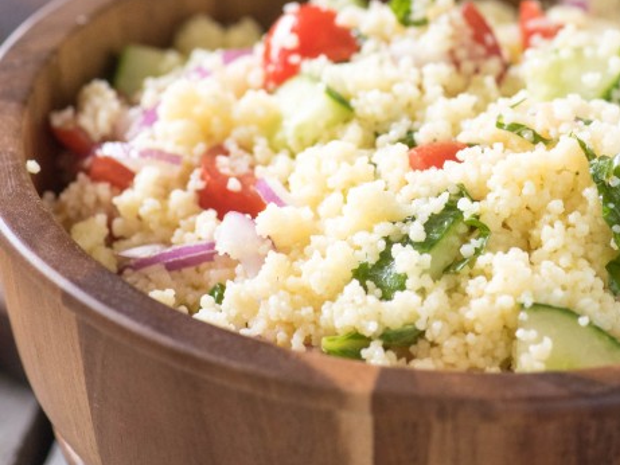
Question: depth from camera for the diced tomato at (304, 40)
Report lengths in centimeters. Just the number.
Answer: 62.1

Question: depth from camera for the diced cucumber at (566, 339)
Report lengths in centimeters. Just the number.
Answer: 52.3

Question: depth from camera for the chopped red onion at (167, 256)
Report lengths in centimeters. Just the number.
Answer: 56.2

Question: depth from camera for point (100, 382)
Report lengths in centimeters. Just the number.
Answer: 52.8

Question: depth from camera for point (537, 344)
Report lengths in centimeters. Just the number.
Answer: 52.0

